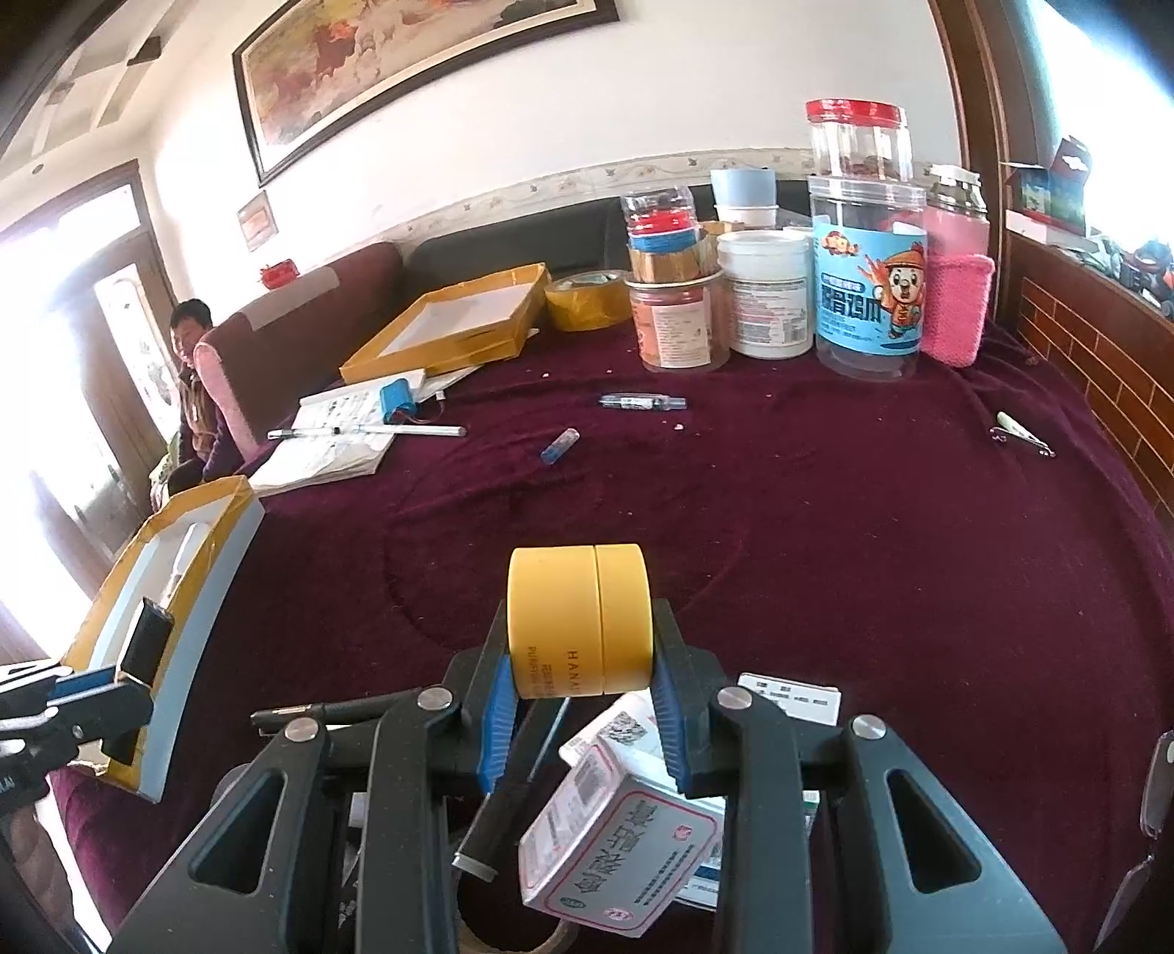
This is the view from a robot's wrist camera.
Does the yellow tape roll at (580,617) measure less than 20 mm from side to side? No
Compute the depth of the small carton at (617,837) in camera coordinates. ~80 mm
